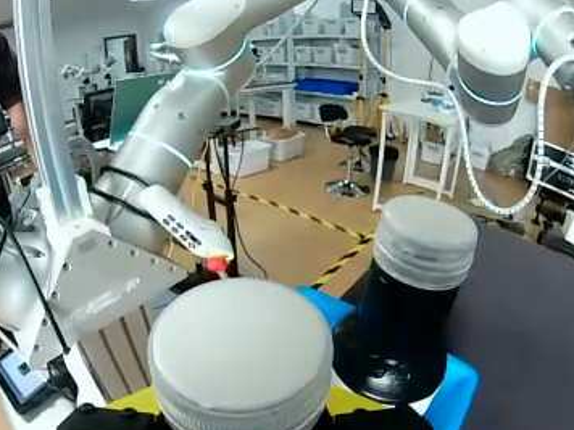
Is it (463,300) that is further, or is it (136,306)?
(136,306)

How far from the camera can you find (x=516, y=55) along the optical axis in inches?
12.29

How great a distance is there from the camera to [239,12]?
0.470 meters

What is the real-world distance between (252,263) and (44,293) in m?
1.432

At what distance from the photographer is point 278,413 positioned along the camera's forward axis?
0.059 meters

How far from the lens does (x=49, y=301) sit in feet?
1.089

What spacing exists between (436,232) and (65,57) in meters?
6.287

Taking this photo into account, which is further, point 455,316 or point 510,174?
point 510,174

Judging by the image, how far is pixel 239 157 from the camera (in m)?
2.802

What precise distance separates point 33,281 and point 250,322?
1.275 feet

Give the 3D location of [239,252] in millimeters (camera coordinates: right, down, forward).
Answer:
(-260, 202, 1850)

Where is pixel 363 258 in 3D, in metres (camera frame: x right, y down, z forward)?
(0.411, 0.226, 1.787)

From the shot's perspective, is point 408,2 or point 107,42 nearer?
point 408,2

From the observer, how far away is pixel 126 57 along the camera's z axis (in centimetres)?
486.5

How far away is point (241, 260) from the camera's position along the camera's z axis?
177.8cm

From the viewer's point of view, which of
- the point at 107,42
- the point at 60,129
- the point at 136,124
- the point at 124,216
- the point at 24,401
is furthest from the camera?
the point at 107,42

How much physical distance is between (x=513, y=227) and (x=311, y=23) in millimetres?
3481

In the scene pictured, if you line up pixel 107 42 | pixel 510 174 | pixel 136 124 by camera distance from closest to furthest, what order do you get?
pixel 136 124 < pixel 510 174 < pixel 107 42

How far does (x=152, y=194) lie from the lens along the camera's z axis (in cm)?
44.9

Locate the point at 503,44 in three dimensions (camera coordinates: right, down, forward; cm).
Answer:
(26.4, -21.7, 31.5)

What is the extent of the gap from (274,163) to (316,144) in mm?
785

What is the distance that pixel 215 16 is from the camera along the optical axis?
1.520ft

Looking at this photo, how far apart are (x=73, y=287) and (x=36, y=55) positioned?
287 millimetres
